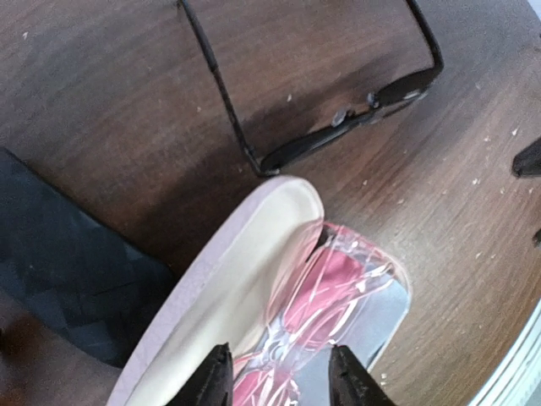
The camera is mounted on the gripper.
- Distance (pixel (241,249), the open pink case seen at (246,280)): 0.018 meters
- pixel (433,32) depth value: 0.202 meters
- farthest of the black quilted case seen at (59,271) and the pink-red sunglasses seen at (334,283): the pink-red sunglasses
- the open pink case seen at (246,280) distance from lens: 0.124 meters
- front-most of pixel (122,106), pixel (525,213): pixel (122,106)
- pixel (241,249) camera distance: 0.113 meters
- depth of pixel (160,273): 0.122 meters
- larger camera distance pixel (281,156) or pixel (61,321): pixel (281,156)
